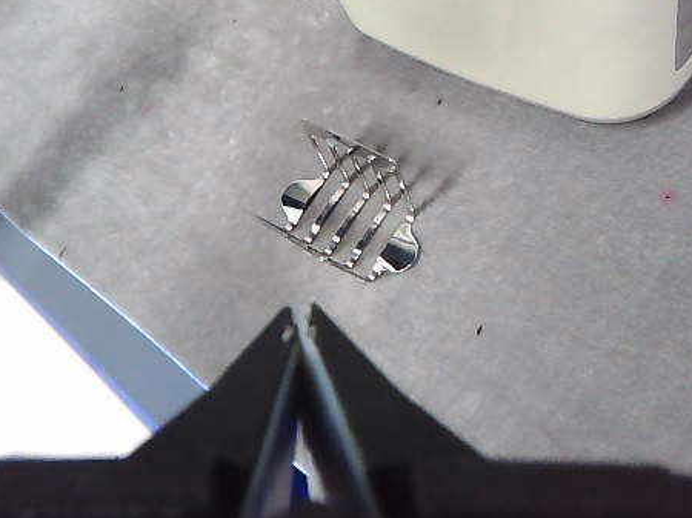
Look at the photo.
**Which way should the end effector shift to line up with the rack at pixel column 351, row 209, left or right?**
right

**depth from camera for the rack at pixel column 351, row 209**
~48.3 cm

